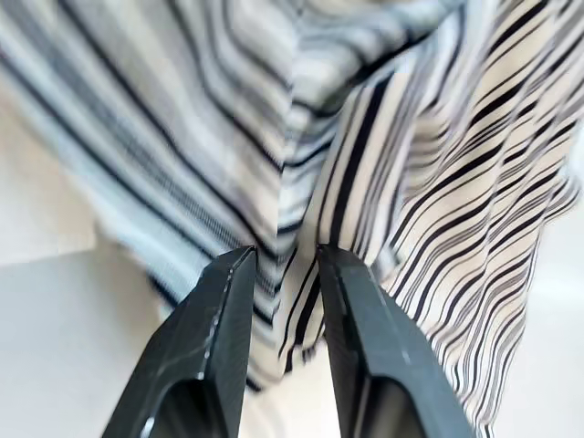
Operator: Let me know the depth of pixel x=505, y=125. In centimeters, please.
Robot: 11.9 cm
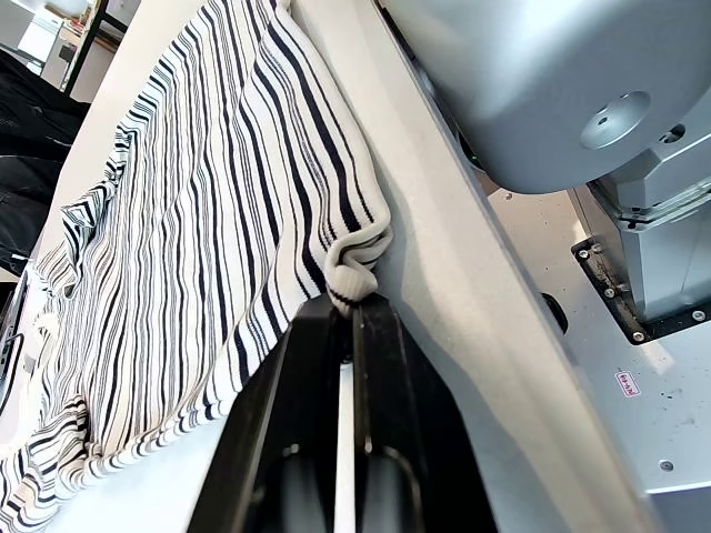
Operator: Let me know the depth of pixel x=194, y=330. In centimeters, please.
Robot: 15.8 cm
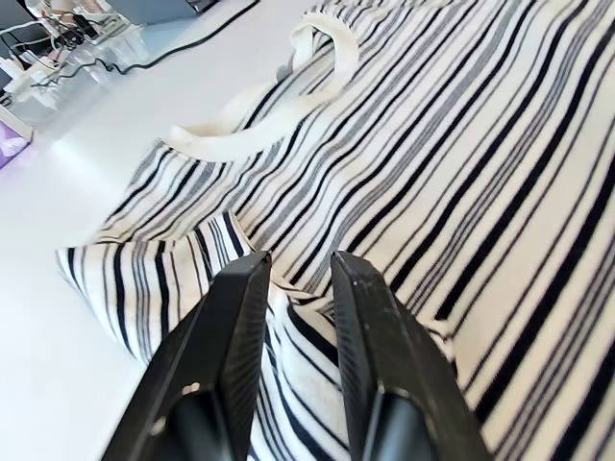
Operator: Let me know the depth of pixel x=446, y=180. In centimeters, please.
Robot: 13.2 cm
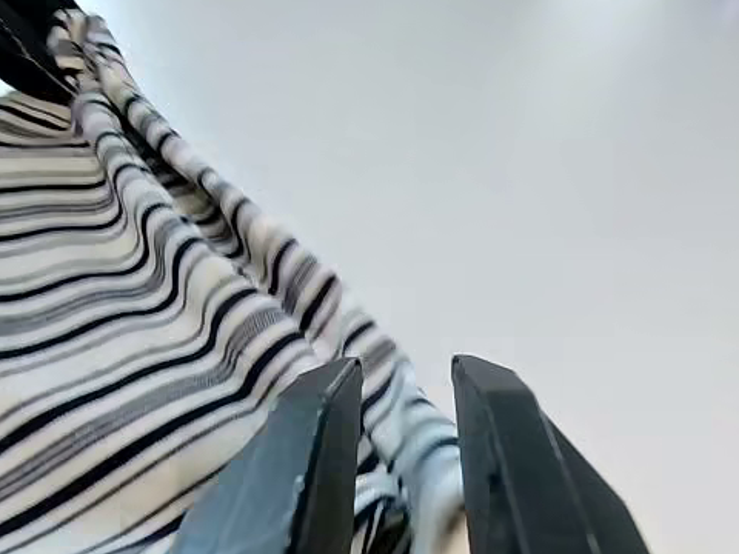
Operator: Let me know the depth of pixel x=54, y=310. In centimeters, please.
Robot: 16.1 cm
